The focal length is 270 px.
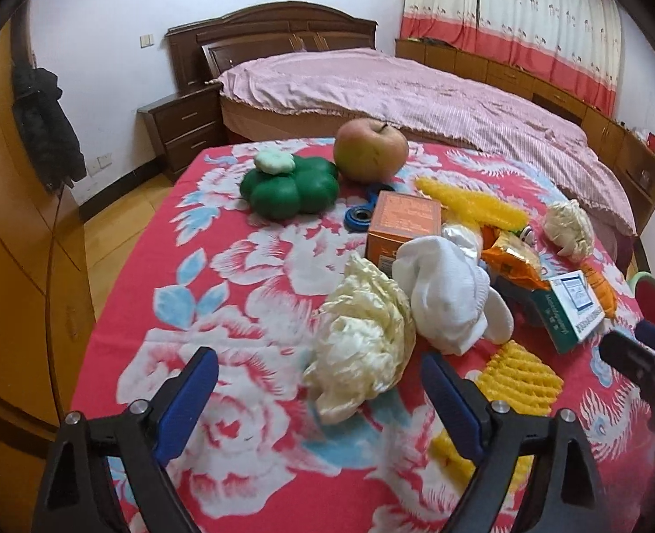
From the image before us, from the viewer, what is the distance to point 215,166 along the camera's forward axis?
31.9cm

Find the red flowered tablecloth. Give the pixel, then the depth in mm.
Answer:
(245,293), 180 mm

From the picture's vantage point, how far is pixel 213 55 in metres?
1.198

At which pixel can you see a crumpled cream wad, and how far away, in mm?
[363, 346], 106 mm

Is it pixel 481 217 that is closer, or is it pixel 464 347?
pixel 464 347

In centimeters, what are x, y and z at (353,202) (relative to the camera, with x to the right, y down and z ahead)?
(2.5, -6.0, 24.7)

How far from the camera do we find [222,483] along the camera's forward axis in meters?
0.098

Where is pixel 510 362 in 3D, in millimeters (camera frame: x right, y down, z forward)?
(105, 53, 121)

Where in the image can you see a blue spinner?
[361, 210]

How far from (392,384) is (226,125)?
162.1 centimetres

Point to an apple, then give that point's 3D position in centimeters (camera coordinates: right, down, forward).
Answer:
(369, 151), at (3.9, -10.4, 22.6)

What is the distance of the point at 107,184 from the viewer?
1254 millimetres

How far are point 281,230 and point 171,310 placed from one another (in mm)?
110

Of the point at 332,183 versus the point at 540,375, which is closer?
the point at 540,375

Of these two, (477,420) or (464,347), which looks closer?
(477,420)

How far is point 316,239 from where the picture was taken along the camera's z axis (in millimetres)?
214

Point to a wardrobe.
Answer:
(8, 249)

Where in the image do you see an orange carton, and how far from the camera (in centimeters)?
(404, 225), 15.7 centimeters

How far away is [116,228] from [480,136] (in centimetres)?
171.1

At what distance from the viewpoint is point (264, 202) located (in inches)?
8.63

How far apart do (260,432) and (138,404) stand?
7.5cm

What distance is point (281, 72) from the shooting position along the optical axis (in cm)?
116.5

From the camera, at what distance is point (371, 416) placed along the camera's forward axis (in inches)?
4.94
